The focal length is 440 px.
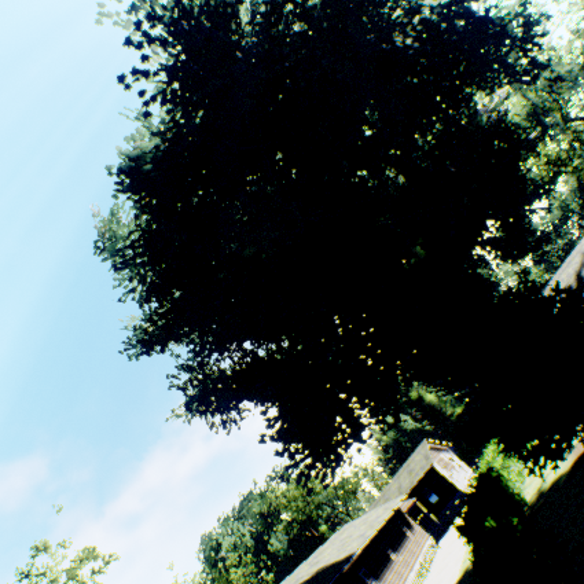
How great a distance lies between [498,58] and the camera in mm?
21089

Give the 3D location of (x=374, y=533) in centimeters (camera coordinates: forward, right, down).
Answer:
(3256, 597, 1801)

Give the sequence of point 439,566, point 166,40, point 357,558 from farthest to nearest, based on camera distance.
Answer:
point 439,566 → point 357,558 → point 166,40

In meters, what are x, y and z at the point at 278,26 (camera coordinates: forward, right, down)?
(15.34, -0.56, -8.93)

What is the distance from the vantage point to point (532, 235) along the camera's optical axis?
26.8m

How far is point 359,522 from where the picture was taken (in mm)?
37243

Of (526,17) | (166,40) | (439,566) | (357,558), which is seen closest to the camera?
(166,40)

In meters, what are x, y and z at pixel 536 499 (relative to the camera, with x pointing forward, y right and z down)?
(21.89, 11.59, 10.01)

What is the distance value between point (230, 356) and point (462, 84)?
17419 mm

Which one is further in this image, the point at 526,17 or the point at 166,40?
the point at 526,17

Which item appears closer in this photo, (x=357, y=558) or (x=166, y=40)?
(x=166, y=40)

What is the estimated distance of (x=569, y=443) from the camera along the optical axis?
19.0 meters

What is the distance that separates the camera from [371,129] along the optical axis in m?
20.8

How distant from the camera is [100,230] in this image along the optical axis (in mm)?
27702

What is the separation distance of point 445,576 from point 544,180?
155ft

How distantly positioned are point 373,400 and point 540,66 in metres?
17.7

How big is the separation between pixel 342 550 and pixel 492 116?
2924 cm

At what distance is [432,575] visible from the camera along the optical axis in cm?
3084

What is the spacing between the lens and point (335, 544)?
32.8 metres

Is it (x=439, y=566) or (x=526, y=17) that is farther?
(x=439, y=566)

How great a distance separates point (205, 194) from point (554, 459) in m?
18.0

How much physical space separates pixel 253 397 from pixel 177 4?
66.1 ft

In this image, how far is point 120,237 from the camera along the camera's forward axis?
23731mm
